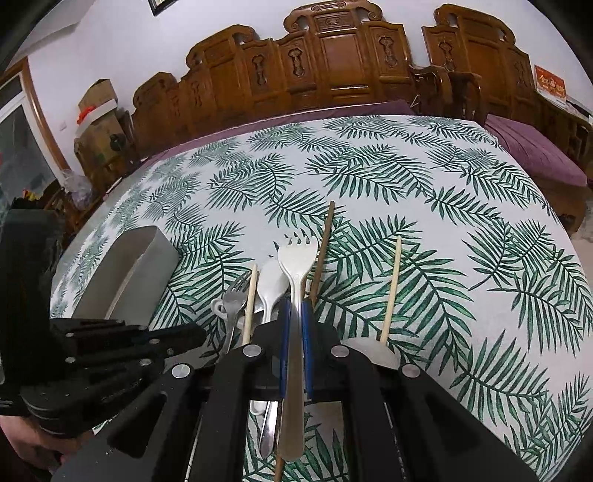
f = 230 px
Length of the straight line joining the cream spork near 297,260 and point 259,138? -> 0.522 m
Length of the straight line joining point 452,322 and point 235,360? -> 0.168 m
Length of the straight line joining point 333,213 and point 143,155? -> 2.093 m
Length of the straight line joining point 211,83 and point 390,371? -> 1.611 m
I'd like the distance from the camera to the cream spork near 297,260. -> 0.135 m
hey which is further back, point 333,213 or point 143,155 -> point 143,155
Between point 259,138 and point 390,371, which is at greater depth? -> point 259,138
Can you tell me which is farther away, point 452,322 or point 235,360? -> point 452,322
